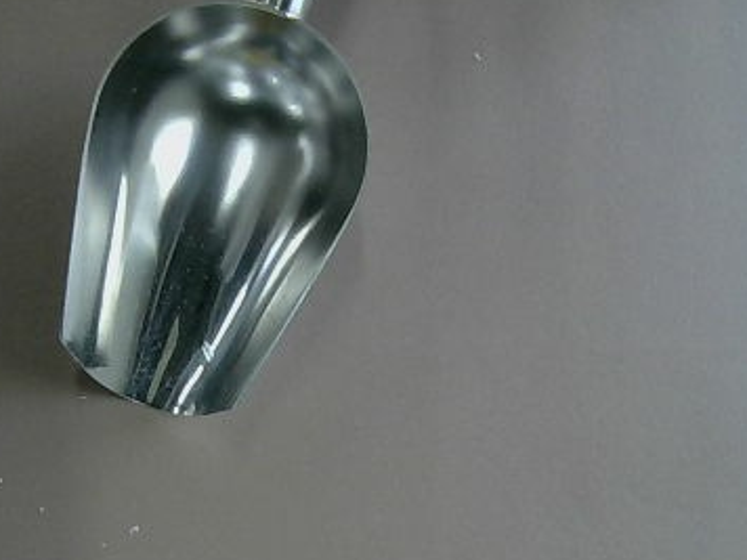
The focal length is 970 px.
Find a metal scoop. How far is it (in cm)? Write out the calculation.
Position in the image: (215, 202)
Endpoints: (88, 126), (366, 165)
Apparent span = sqrt((366 - 88)^2 + (165 - 126)^2) = 281 px
Physical span ≈ 9.6 cm
Depth = focal length * physical span / apparent span = 970 * 9.6 / 281 = 33.1 cm
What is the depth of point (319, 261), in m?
0.346
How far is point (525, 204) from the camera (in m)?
0.384
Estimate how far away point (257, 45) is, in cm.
33.6
